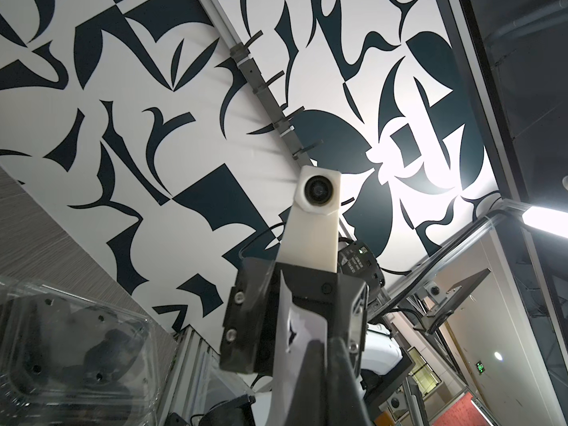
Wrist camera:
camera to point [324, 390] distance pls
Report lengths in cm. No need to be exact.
7
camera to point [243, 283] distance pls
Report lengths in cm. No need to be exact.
17
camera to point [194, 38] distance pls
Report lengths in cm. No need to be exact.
57
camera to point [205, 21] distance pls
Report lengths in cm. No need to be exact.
56
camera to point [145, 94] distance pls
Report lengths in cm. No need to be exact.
58
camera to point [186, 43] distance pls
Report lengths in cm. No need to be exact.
57
